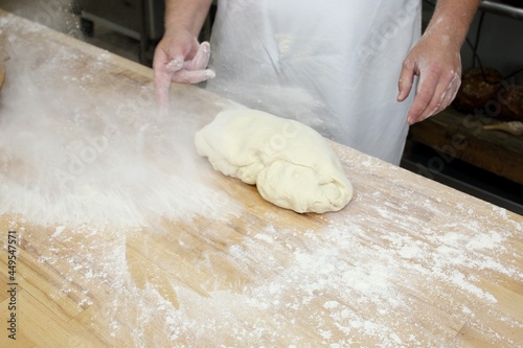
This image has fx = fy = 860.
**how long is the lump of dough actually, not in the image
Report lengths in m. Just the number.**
0.33

